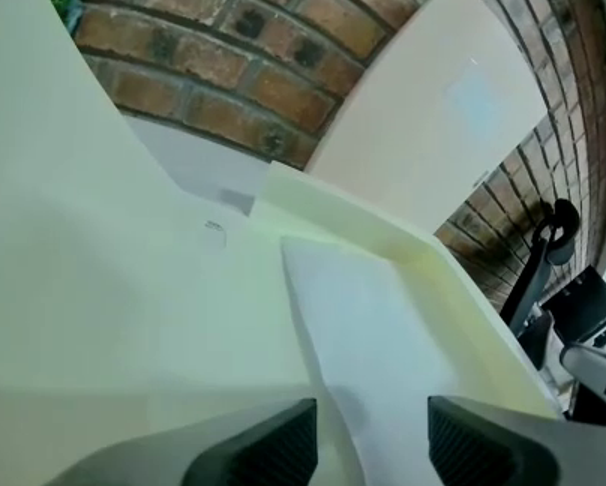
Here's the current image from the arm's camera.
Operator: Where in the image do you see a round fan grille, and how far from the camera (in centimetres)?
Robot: No round fan grille visible
Operator: How far does the camera sit from the sheet at pixel (365,345), in centimetres?
Robot: 14.5
Operator: Judging from the image, how far is the spot at (366,329) from the spot at (506,195), in centimetres?
Robot: 55.8
